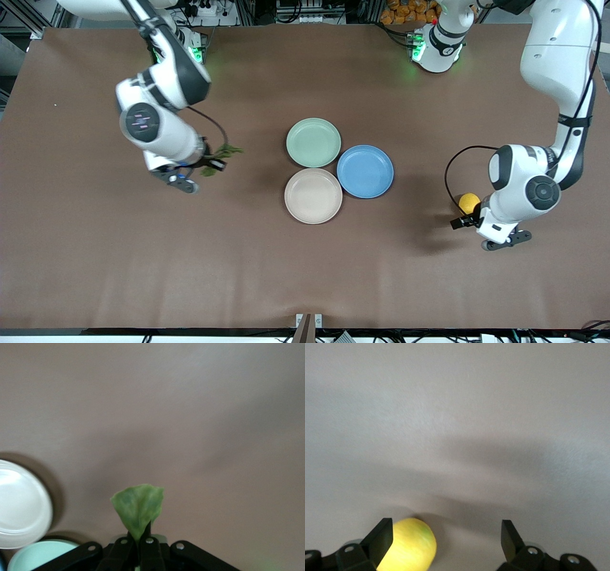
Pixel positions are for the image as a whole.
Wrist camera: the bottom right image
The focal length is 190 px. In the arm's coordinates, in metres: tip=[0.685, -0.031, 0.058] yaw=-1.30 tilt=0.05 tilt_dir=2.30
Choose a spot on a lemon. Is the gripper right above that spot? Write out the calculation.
Lemon: at (408, 546)
Where the gripper would land: (452, 507)
Offset right in the image: about -0.039 m
Offset up in the image: about -0.022 m
Image right, in the arm's axes = (cos(yaw), sin(yaw)) = (cos(-1.30), sin(-1.30)) = (0.267, -0.964)
Image up, in the arm's axes = (-sin(yaw), cos(yaw)) = (0.964, 0.267)
Move = offset right * image right + offset up * image up = -0.039 * (0.267, -0.964) + (-0.022) * (0.964, 0.267) = (-0.032, 0.032) m
Target = tip + move = (0.685, -0.031) + (-0.032, 0.032) = (0.653, 0.001) m
Length of the move = sqrt((-0.032)^2 + 0.032^2) = 0.045 m
Lined up (within 0.02 m)? 0.045 >= 0.02, so no
